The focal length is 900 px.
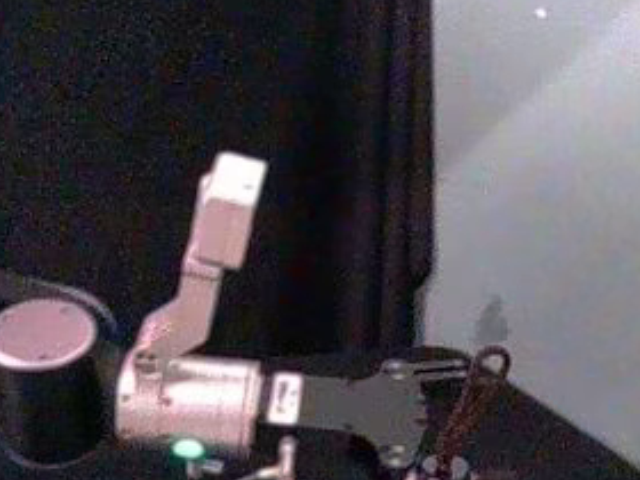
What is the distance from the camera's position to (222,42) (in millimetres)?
1056

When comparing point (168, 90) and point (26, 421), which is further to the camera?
point (168, 90)

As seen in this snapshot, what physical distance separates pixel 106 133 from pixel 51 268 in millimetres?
161

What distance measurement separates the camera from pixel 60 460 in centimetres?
52.3

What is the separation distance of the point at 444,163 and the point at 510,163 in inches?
5.94

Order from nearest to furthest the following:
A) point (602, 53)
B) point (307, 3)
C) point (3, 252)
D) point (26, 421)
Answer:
1. point (26, 421)
2. point (602, 53)
3. point (3, 252)
4. point (307, 3)

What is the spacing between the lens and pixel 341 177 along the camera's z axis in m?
1.14

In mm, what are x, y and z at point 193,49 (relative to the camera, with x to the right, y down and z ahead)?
(-139, -210, 1045)

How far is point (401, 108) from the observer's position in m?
1.10

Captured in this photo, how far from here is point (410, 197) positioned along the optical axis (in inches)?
43.87

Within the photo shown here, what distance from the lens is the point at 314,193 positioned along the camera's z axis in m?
1.13

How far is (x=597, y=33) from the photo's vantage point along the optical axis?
0.80 meters

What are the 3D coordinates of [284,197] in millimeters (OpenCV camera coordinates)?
(-42, -50, 1115)

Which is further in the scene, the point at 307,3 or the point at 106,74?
the point at 307,3

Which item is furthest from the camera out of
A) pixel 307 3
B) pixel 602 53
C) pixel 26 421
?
pixel 307 3

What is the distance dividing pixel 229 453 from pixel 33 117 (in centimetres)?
59.1

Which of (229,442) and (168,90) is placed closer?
(229,442)

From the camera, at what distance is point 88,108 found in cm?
101.0

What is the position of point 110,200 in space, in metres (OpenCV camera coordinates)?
(-0.232, -0.043, 1.036)

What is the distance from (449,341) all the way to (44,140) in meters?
0.52

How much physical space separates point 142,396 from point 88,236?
1.832ft

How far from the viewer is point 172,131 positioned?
1.05m

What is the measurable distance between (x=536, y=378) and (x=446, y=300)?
21.1cm
